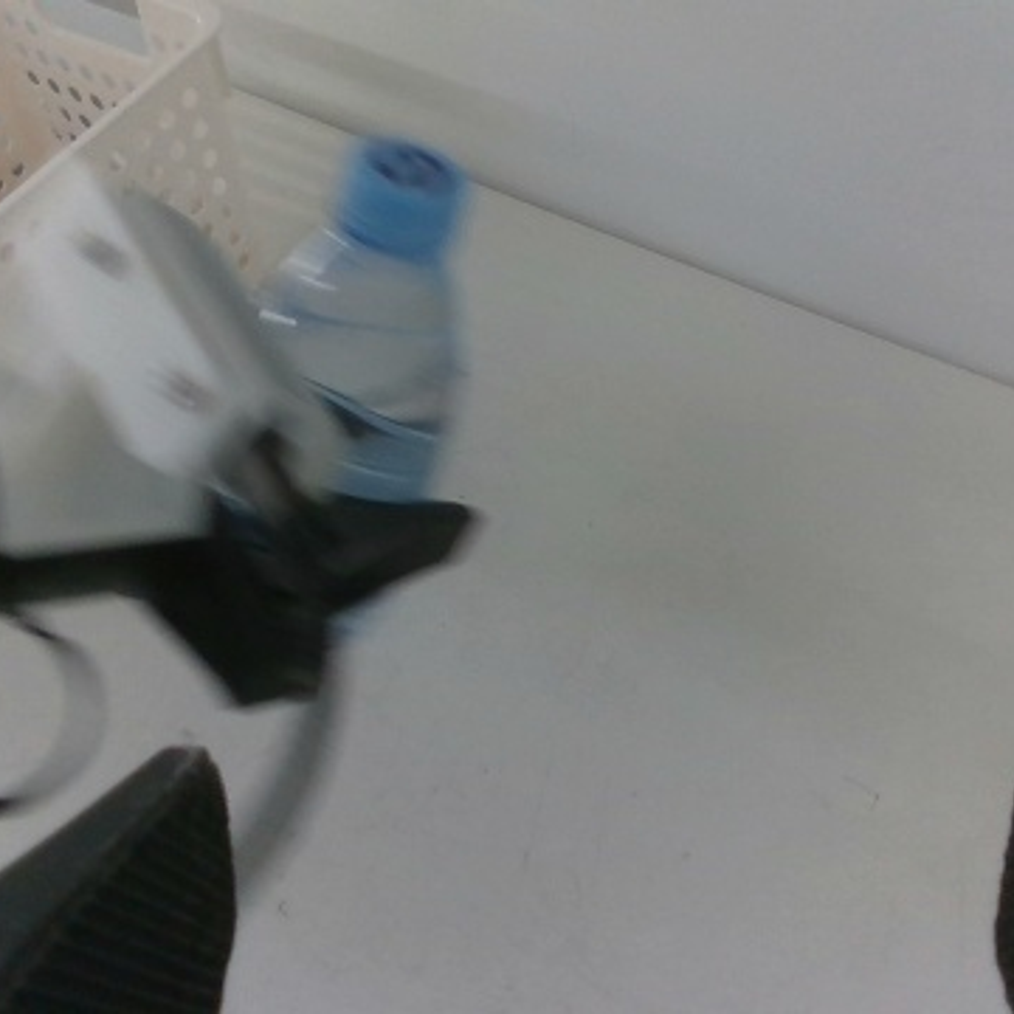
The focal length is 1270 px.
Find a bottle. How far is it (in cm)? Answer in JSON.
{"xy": [356, 299], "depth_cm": 35.7}
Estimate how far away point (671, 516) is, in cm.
56.0
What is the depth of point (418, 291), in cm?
36.4
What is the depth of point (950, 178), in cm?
52.7
